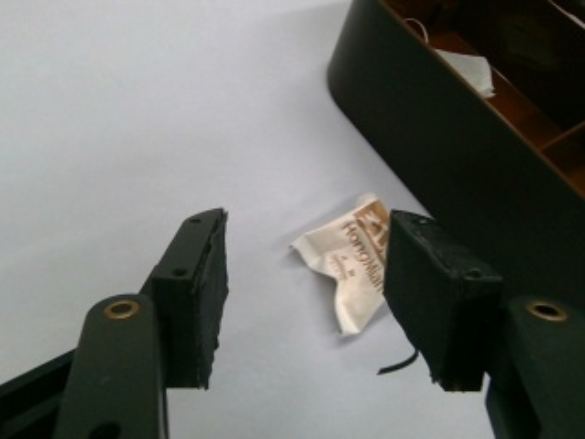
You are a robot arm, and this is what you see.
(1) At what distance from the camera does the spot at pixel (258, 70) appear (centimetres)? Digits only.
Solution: 22.6
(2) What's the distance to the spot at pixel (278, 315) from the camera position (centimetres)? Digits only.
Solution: 15.9
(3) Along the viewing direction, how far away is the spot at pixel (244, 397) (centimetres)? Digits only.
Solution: 14.2
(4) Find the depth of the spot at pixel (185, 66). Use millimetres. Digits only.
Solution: 214
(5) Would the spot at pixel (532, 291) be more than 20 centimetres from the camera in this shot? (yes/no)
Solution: No
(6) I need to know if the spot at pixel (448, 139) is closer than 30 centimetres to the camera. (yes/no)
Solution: Yes
